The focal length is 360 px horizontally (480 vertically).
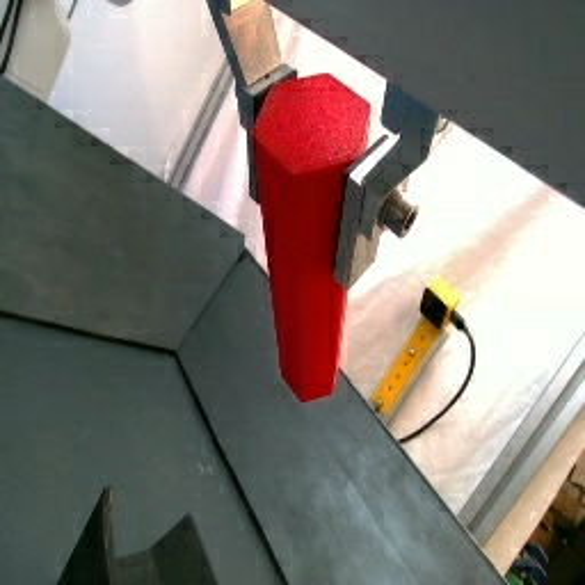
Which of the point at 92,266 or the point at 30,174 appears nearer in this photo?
the point at 30,174

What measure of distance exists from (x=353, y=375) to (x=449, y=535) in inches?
9.94

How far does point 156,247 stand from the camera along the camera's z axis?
56.9 centimetres

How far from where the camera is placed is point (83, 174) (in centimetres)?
48.3

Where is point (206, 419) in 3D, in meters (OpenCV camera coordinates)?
(-0.116, 0.138, 0.528)

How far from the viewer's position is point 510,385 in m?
0.518

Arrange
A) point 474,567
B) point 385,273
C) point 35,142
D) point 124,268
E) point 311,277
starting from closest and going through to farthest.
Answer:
1. point 311,277
2. point 474,567
3. point 35,142
4. point 124,268
5. point 385,273

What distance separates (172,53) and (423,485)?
38.12 inches

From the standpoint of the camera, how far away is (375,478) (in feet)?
1.535

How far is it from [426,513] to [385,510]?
51 mm

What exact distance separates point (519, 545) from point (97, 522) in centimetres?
52.3

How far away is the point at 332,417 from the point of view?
518 mm

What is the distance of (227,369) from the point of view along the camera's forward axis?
56.6 centimetres

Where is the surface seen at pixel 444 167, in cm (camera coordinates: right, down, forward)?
(29.3, -17.6, 65.7)

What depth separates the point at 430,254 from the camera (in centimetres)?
62.1

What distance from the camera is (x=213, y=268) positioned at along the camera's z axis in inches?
26.26

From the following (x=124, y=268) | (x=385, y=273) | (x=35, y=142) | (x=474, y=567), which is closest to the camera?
(x=474, y=567)

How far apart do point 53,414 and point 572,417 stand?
59.6 centimetres

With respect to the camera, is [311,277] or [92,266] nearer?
[311,277]

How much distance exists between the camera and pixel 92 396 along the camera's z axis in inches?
16.34

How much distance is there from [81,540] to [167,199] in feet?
1.388

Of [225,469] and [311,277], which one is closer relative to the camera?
[311,277]

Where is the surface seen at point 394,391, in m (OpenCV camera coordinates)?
(0.173, 0.116, 0.570)
